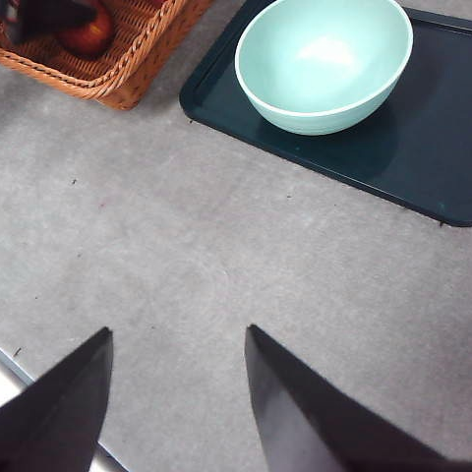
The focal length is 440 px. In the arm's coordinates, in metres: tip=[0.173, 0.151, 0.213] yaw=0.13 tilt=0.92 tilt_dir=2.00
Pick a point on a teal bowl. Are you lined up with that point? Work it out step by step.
Teal bowl: pixel (324, 61)
Where the gripper would land if lowered straight down: (283, 416)
Gap right in the picture ≈ 0.065 m
Gap up in the picture ≈ 0.268 m
Picture right, in the arm's axes = (cos(yaw), sin(yaw)) = (cos(0.13), sin(0.13)) = (0.992, 0.130)
Picture up, in the arm's axes = (-sin(yaw), cos(yaw)) = (-0.130, 0.992)
Move = gap right * picture right + gap up * picture up = 0.065 * (0.992, 0.130) + 0.268 * (-0.130, 0.992) = (0.030, 0.274) m
New position = tip + move = (0.173, 0.151) + (0.030, 0.274) = (0.203, 0.425) m
Length of the move = sqrt(0.030^2 + 0.274^2) = 0.276 m
Lined up (within 0.02 m)? 0.276 >= 0.02, so no
